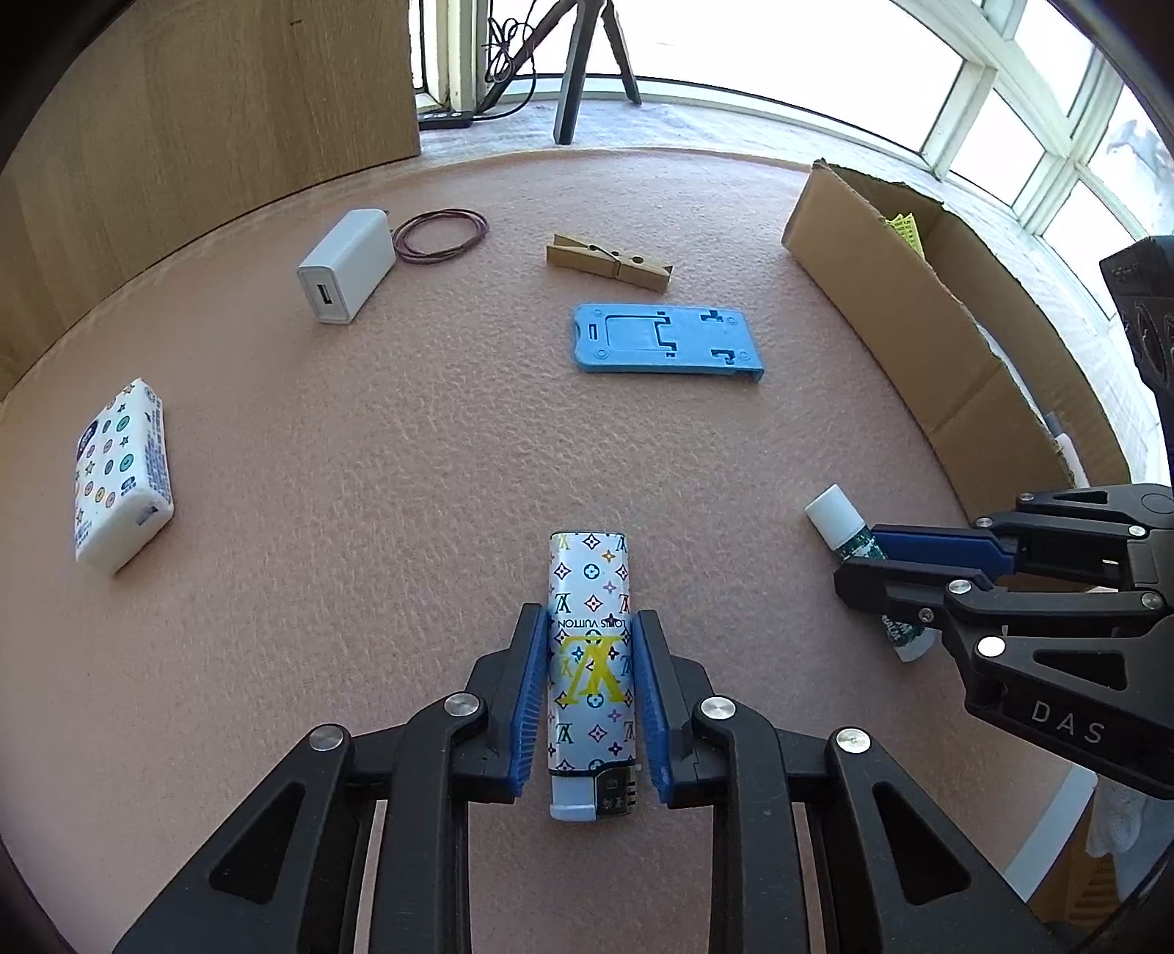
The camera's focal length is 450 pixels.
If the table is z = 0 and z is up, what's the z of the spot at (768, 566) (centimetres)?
about 0.0 cm
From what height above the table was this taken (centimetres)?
about 13.3 cm
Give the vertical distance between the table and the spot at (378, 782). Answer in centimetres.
about 5.2 cm
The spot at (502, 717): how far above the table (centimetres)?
about 4.6 cm
